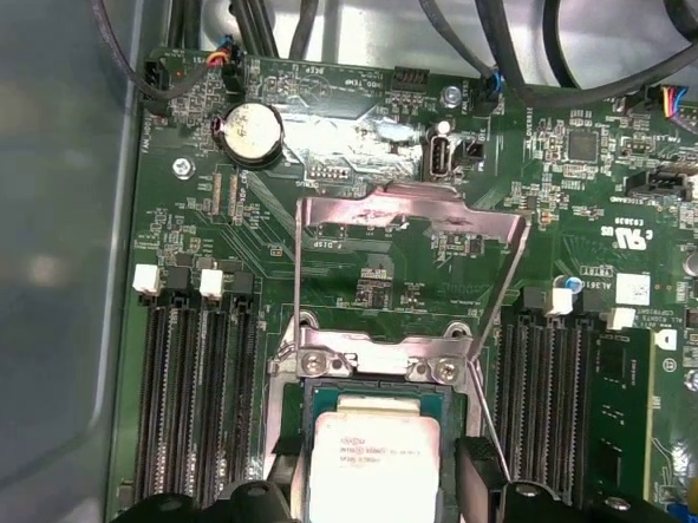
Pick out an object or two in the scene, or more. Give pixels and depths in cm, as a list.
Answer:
- load plate (411, 220): 17.3 cm
- cpu (376, 475): 15.9 cm
- open socket (380, 363): 16.4 cm

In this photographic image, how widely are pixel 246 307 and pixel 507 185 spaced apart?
0.349 ft

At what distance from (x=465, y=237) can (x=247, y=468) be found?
0.378 ft

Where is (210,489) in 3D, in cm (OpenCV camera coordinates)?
(-4.9, 8.0, 16.2)

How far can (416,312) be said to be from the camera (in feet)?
0.563

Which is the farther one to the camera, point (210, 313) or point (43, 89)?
point (210, 313)

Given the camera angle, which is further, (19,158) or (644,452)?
(644,452)

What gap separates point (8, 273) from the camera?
110 mm

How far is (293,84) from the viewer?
0.175 metres

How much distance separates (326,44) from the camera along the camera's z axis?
19.3 cm

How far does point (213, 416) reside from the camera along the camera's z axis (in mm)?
163

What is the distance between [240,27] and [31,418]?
0.506ft

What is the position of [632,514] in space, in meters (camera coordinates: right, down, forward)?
(0.058, 0.052, 0.093)

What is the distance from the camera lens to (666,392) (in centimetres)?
17.4

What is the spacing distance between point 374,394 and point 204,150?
0.107m

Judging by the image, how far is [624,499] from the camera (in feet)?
0.318

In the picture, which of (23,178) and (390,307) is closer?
(23,178)

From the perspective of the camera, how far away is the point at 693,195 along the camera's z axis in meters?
0.180
